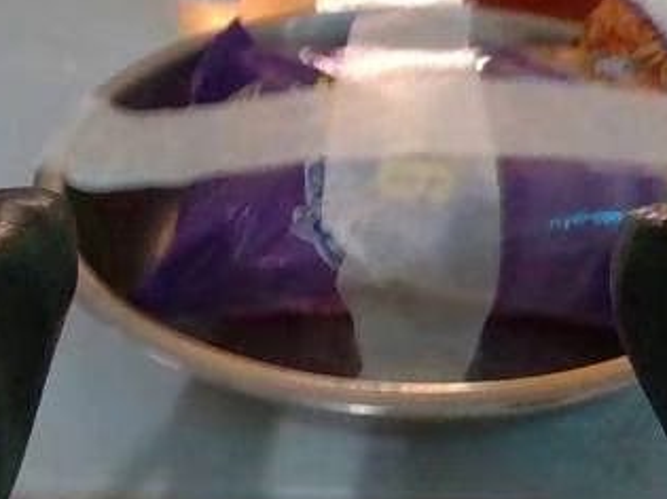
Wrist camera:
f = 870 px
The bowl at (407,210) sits 6.6 inches from the camera.
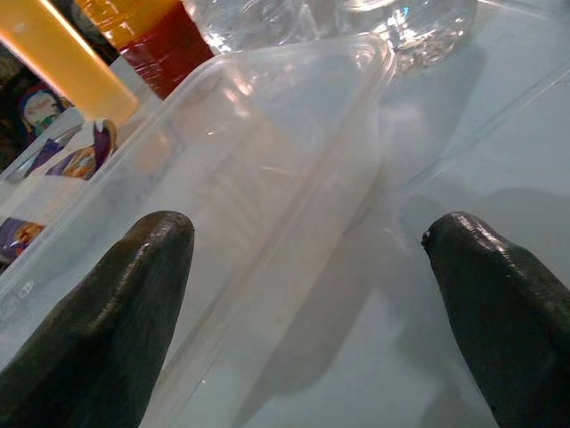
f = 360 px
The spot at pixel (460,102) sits 5.8 inches from the camera.
